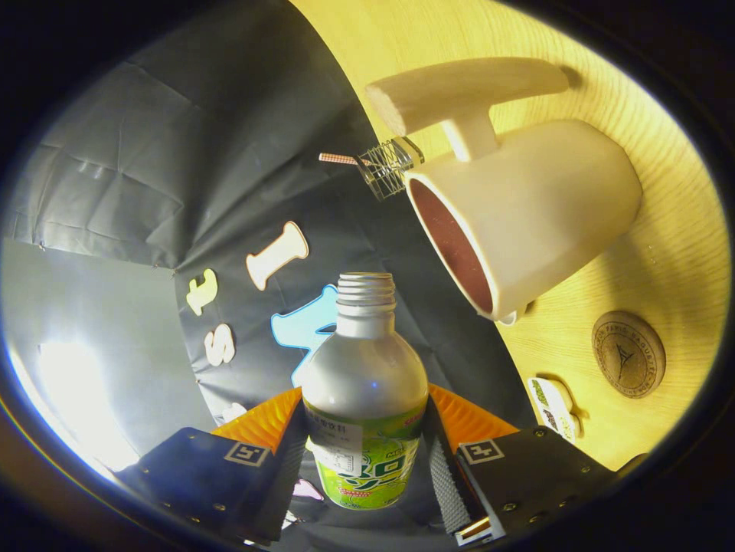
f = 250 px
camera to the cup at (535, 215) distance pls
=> approx. 2.4 in
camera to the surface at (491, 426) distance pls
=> approx. 3.2 in
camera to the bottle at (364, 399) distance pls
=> approx. 3.5 in
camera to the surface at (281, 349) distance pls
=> approx. 29.3 in
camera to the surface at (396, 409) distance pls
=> approx. 3.6 in
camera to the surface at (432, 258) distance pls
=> approx. 24.5 in
